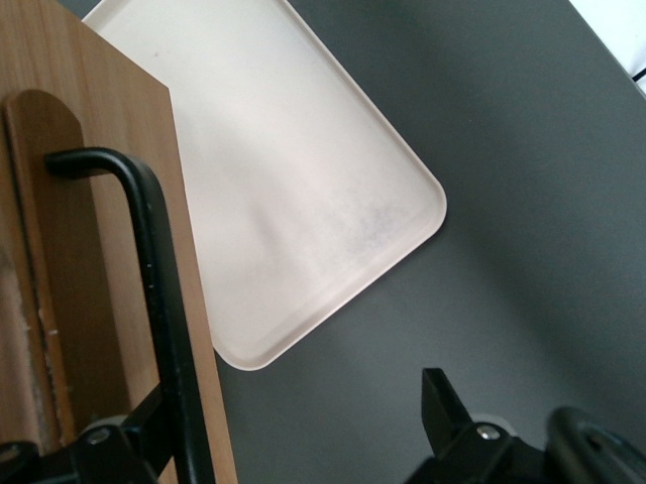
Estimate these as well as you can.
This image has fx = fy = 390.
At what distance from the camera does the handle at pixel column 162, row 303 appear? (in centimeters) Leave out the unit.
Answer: 11.5
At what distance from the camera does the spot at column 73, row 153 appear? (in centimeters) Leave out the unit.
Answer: 12.3
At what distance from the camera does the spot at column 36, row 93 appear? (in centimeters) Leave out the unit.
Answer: 12.7
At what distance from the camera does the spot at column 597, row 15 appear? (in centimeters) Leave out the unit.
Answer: 34.0
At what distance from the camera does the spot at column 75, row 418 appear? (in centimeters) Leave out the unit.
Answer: 11.8
